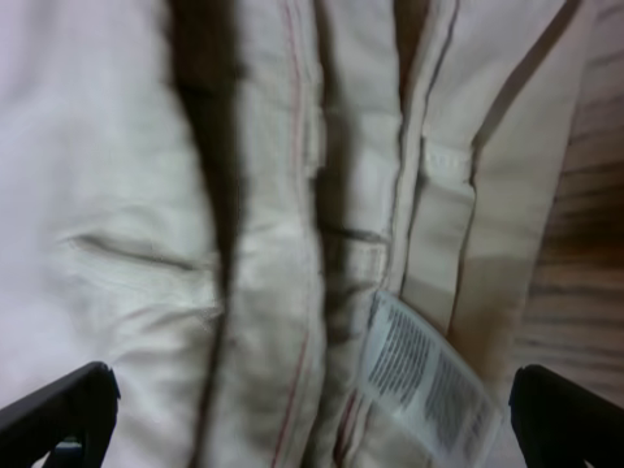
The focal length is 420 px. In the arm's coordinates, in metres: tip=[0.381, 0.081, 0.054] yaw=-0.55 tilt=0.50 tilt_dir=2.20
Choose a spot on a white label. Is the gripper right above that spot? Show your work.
White label: at (419, 381)
Spot straight below the gripper: (381, 307)
Offset right in the image ≈ 0.014 m
Offset up in the image ≈ -0.023 m
Image right, in the arm's axes = (cos(yaw), sin(yaw)) = (cos(-0.55), sin(-0.55)) = (0.853, -0.523)
Image up, in the arm's axes = (-sin(yaw), cos(yaw)) = (0.523, 0.853)
Move = offset right × image right + offset up × image up = 0.014 × (0.853, -0.523) + (-0.023) × (0.523, 0.853) = (0.000, -0.027) m
Target = tip + move = (0.381, 0.081) + (0.000, -0.027) = (0.381, 0.054) m
Distance to move = √(0.000² + (-0.027)²) = 0.027 m
Lined up (within 0.02 m)? 0.027 ≥ 0.02, so no
